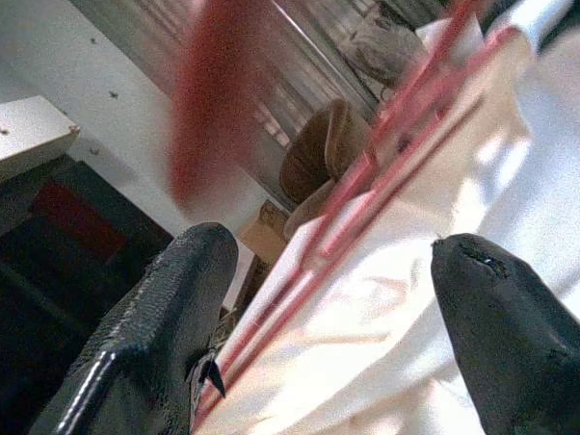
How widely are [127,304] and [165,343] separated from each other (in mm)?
11

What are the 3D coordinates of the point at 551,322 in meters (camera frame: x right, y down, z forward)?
(0.043, 0.017, 0.063)

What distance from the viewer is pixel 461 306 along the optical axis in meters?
0.086

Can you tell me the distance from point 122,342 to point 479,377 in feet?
0.221

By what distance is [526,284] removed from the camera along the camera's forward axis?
0.070m

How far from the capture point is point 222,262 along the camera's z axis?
9.0 centimetres

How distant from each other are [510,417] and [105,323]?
70mm

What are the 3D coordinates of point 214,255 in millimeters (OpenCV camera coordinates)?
(-16, 8, 84)

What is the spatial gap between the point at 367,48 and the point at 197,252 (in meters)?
0.881

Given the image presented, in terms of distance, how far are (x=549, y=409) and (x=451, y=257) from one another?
36mm

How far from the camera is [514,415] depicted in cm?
6.6

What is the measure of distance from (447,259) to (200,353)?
5.9cm

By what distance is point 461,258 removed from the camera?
3.35 inches

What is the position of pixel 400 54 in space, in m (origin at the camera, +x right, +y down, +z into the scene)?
(0.244, -0.361, 0.854)

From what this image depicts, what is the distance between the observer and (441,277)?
0.095 metres

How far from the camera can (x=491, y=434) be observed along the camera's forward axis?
0.241ft

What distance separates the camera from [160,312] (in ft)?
0.205

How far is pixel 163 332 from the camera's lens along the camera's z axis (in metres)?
0.060
